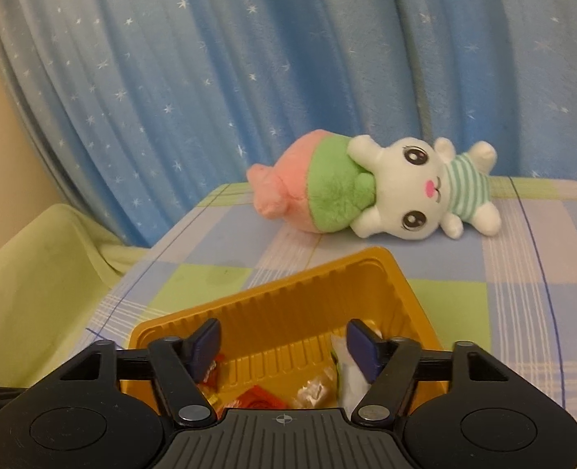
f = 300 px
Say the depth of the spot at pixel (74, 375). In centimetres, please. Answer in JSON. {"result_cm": 6.3}
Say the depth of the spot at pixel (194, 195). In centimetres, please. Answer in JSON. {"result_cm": 88.6}
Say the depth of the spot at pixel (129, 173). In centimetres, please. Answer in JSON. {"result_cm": 98.4}
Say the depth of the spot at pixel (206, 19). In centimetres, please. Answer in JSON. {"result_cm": 50.6}
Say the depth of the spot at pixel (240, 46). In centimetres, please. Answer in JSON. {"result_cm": 52.2}
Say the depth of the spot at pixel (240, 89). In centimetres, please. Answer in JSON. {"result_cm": 60.1}
